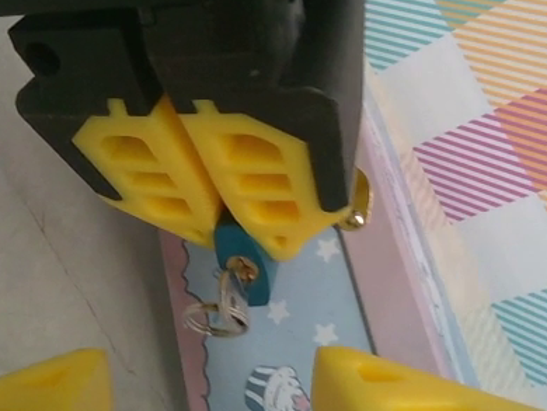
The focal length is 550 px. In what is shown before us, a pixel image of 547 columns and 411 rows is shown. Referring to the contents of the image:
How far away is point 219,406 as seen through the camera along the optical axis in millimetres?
169

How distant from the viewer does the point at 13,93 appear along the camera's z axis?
19.9 cm

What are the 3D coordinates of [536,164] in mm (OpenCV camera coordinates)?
(245, -39, 549)

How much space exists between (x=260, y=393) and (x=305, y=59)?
0.111 meters

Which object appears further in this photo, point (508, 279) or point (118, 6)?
point (508, 279)

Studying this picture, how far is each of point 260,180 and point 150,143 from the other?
0.022 m

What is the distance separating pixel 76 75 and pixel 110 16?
0.040 ft

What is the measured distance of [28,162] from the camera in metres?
0.194

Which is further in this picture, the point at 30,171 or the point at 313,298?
the point at 30,171

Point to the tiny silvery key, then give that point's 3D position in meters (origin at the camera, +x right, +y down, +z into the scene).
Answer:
(239, 279), at (-0.009, 0.018, 0.134)

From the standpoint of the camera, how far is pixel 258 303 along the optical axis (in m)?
0.140

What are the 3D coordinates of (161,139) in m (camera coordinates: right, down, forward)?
(-0.020, -0.012, 0.095)

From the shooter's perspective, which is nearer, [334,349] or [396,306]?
[334,349]

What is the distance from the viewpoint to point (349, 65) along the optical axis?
8.9 cm

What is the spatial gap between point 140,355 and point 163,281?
0.112ft

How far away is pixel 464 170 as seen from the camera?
578 millimetres

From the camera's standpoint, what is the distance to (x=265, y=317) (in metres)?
0.166

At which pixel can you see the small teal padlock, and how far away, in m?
(247, 248), 0.129 m

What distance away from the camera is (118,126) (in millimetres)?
92
